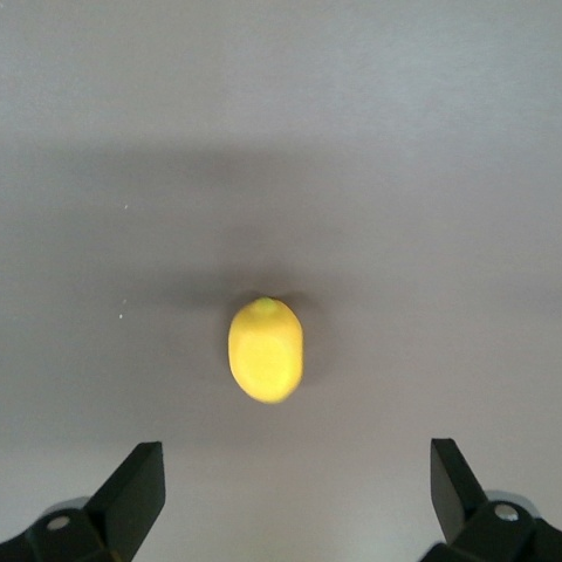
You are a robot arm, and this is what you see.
* **lemon pixel:** (266, 349)
